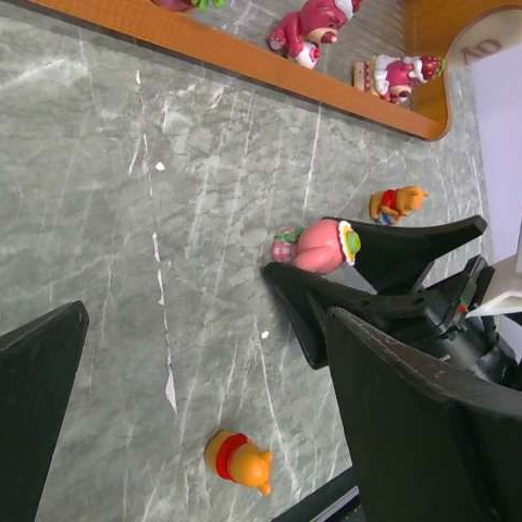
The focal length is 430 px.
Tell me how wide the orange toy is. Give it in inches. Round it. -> The orange toy: about 1 in.
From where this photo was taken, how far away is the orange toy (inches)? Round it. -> 10 in or so.
